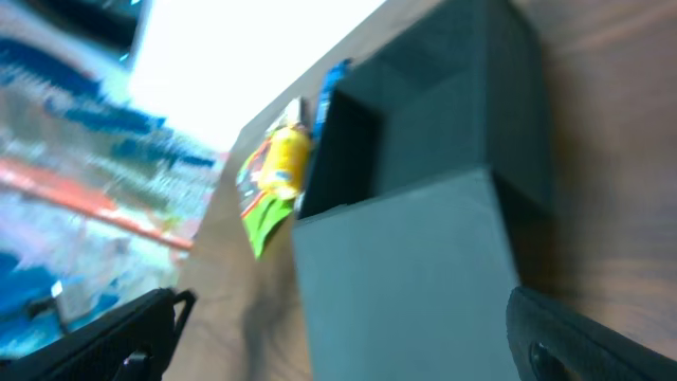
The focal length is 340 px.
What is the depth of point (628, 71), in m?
0.218
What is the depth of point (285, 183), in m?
0.474
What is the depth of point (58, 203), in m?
1.007
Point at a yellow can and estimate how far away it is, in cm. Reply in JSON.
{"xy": [282, 169], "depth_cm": 47.5}
